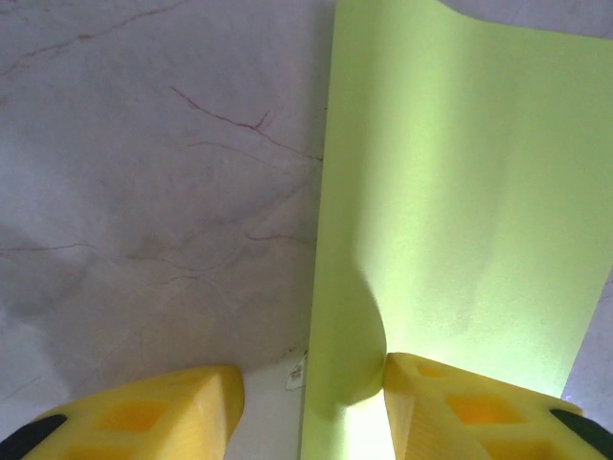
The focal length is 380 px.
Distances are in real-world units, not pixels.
- How long would a straight line from the point at column 280, row 122 to the point at column 232, row 166 be?
- 12 millimeters
- Find the depth of the point at column 560, row 198.
A: 96 millimeters
B: 47 millimeters
- A
- Report the depth value at the point at column 232, row 166.
A: 72 millimeters
B: 116 millimeters
C: 45 millimeters
- A
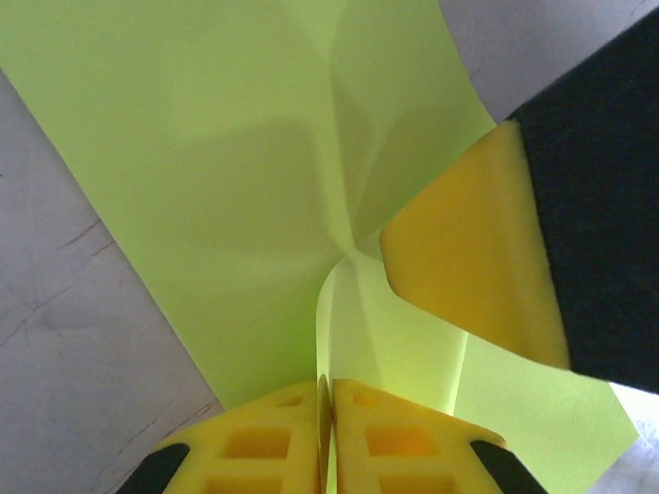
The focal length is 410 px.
- How long would a straight line from the point at column 48, row 456 to the point at column 150, row 120 be?
A: 33 millimeters
B: 66 millimeters
- B
- Find the depth of the point at column 472, row 86.
A: 108 millimeters
B: 209 millimeters
C: 56 millimeters
- A
- Report the depth value at the point at column 48, row 456.
A: 277 millimeters
B: 143 millimeters
C: 38 millimeters
D: 74 millimeters
- D
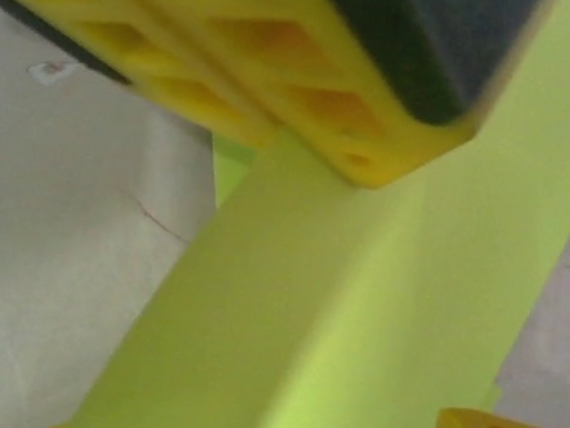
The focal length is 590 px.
- How long would a straight line from the point at column 410, row 162 to the point at column 157, row 53 be?
A: 56 millimeters
B: 16 millimeters
C: 30 millimeters
D: 105 millimeters
- C
- Find the depth of the point at column 160, row 213.
A: 988 millimeters
B: 492 millimeters
C: 245 millimeters
D: 122 millimeters
- D
- Report the depth value at the point at column 242, row 202.
A: 71 millimeters
B: 111 millimeters
- A
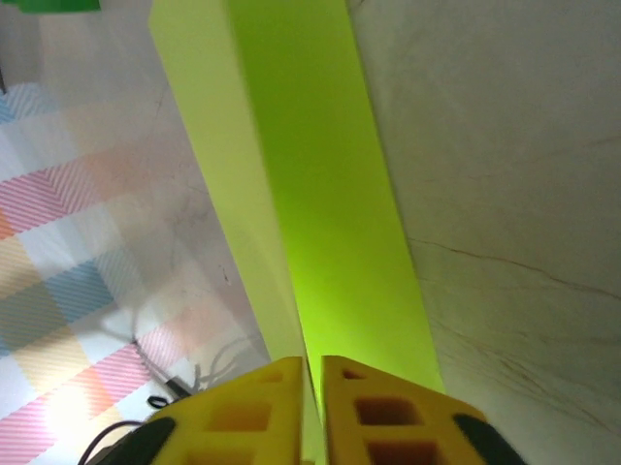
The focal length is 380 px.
- How long would a straight line from the point at column 98, row 384 to the point at column 428, row 385 be?
A: 423 millimeters
B: 748 millimeters
- B
- Find the depth of the point at column 467, row 38.
A: 19 millimeters
B: 66 millimeters
C: 36 millimeters
- B
- Report the depth value at the point at column 120, row 330.
A: 713 millimeters
B: 206 millimeters
C: 383 millimeters
D: 110 millimeters
- A
